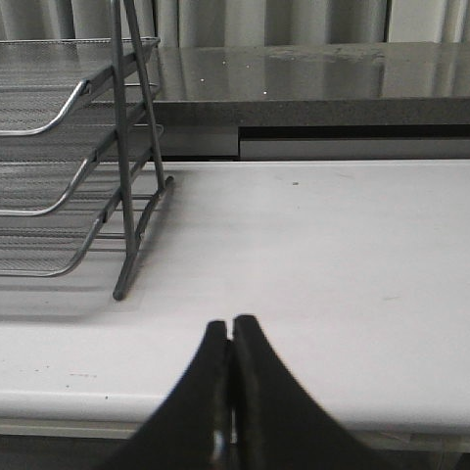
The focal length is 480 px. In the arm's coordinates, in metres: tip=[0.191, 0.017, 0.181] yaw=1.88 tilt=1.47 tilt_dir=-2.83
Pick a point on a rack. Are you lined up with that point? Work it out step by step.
Rack: at (9, 119)
Spot straight below the gripper: below the picture
Gap right in the picture ~ -0.190 m
Gap up in the picture ~ 0.317 m
Picture right, in the arm's axes = (cos(yaw), sin(yaw)) = (cos(1.88), sin(1.88)) = (-0.304, 0.953)
Picture up, in the arm's axes = (-sin(yaw), cos(yaw)) = (-0.953, -0.304)
Move = gap right * picture right + gap up * picture up = -0.190 * (-0.304, 0.953) + 0.317 * (-0.953, -0.304) = (-0.244, -0.277) m
New position = tip + move = (0.191, 0.017) + (-0.244, -0.277) = (-0.053, -0.260) m
Distance to move = sqrt((-0.244)**2 + (-0.277)**2) = 0.369 m
Lined up (within 0.02 m)? 0.369 >= 0.02, so no
